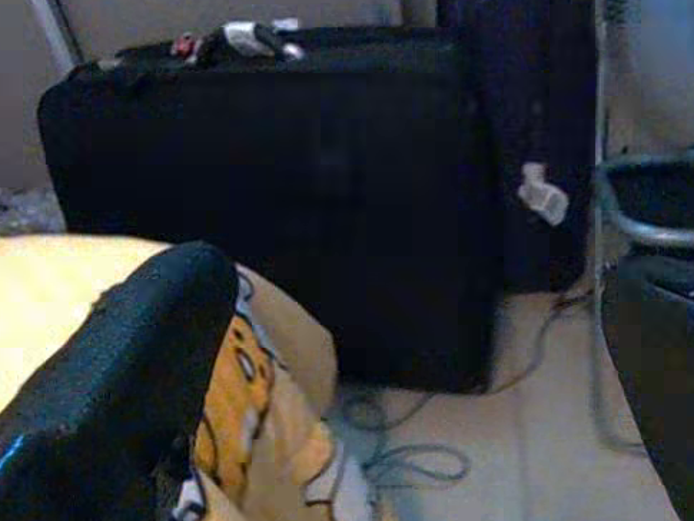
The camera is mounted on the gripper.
**Question:** Depth to pixel <457, 387>, please. A rough figure will do. Write numbers in words.
**Answer:** ninety-seven centimetres

**Question:** What's the camera's distance to pixel <521, 347>? A rough figure will do. Write numbers in words.
**Answer:** one hundred four centimetres

**Question:** Please tell me whether pixel <502, 495> or pixel <109, 337> is farther from the camera.
**Answer:** pixel <502, 495>

**Question:** What is the direct line distance between pixel <502, 495> and pixel <457, 387>? A rough figure will do. Write numbers in words.
**Answer:** nineteen centimetres

**Question:** How far apart, point to point, are pixel <521, 347> and pixel <336, 450>? A rough figure will do. Write numbers in words.
**Answer:** fifty-six centimetres

